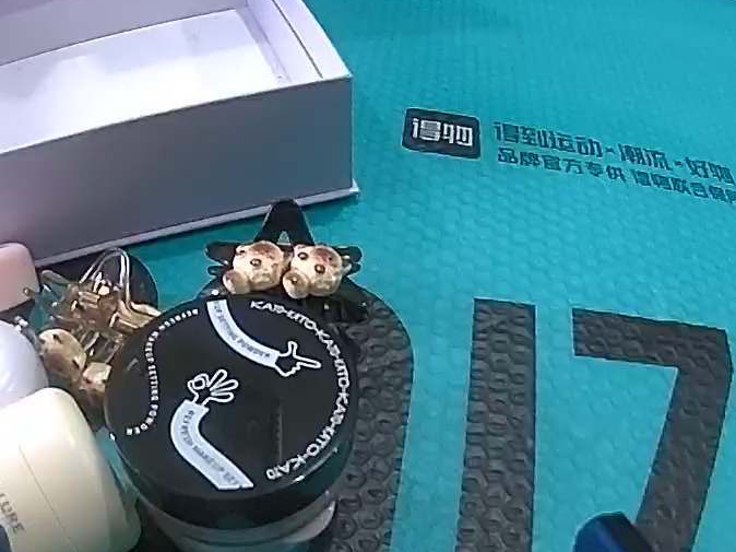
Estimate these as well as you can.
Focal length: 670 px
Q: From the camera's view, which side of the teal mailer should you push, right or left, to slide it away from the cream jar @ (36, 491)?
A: left
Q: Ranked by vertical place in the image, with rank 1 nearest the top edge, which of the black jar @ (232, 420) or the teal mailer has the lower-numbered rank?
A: the teal mailer
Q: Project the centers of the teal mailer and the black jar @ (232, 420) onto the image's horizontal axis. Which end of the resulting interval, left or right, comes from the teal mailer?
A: right
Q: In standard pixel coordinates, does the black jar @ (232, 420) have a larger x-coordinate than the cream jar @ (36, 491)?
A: yes
